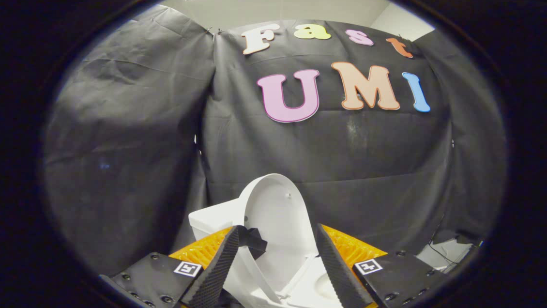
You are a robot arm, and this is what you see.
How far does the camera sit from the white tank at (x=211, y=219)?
0.289 metres
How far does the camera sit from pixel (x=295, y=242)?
0.465 metres
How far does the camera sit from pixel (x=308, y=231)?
0.486 metres
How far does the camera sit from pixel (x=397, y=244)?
0.550 metres
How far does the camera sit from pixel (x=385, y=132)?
0.616 metres
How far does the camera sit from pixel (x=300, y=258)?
0.443 metres
